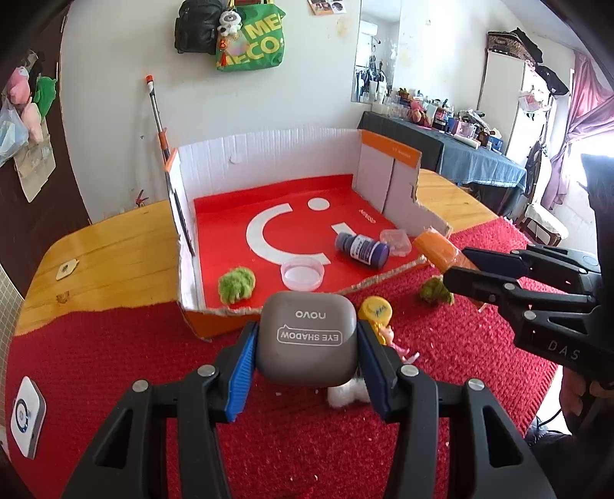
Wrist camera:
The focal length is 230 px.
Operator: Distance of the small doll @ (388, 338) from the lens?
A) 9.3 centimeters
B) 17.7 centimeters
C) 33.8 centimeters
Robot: B) 17.7 centimeters
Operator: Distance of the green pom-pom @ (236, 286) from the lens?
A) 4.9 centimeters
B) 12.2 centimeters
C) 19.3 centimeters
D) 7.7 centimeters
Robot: C) 19.3 centimeters
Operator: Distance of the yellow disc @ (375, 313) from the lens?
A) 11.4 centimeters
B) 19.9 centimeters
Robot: B) 19.9 centimeters
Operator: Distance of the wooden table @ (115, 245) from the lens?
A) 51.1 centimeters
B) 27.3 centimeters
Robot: B) 27.3 centimeters
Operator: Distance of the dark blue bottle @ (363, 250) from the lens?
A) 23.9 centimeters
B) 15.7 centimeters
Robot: A) 23.9 centimeters
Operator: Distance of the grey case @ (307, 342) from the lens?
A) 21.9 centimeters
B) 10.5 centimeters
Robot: B) 10.5 centimeters
